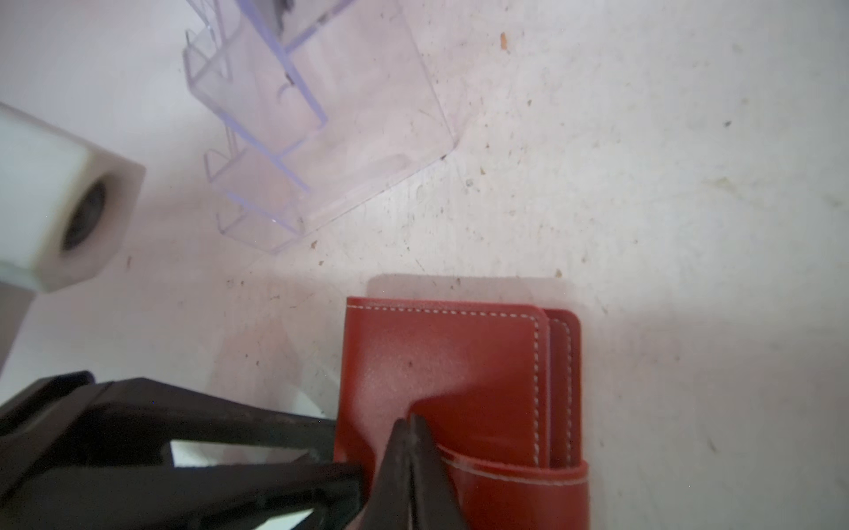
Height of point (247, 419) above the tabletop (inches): 1.2
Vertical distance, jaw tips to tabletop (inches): 0.7
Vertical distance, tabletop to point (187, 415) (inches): 1.7
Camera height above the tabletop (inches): 4.4
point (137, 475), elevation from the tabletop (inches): 2.5
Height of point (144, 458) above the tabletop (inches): 1.9
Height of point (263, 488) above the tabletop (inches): 1.7
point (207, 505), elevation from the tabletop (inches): 2.2
